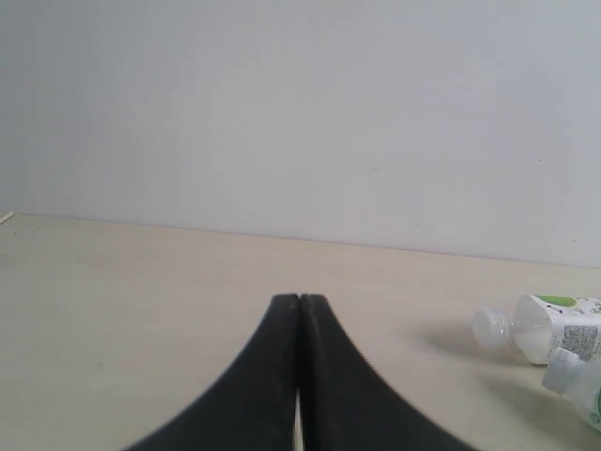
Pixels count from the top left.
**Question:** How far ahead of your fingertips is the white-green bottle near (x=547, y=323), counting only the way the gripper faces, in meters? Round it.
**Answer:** Counting only the direction the gripper points, the white-green bottle near (x=547, y=323) is ahead of the jaw tips by 0.30 meters.

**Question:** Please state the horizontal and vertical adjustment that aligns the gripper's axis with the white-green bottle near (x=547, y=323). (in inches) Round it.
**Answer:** The alignment correction needed for the white-green bottle near (x=547, y=323) in the tool frame is 10 inches right and 8 inches down.

